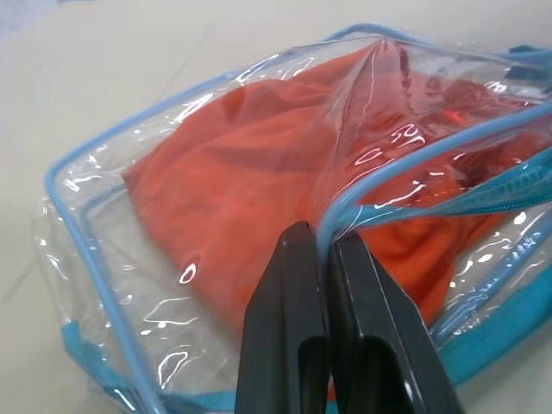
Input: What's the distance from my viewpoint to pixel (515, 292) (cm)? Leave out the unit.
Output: 12.9
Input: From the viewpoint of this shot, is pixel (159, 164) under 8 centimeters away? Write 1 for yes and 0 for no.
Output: 0
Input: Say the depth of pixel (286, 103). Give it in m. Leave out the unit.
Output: 0.191
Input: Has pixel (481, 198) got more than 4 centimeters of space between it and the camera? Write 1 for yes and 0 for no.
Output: 1
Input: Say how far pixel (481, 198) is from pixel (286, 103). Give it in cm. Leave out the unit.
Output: 12.0
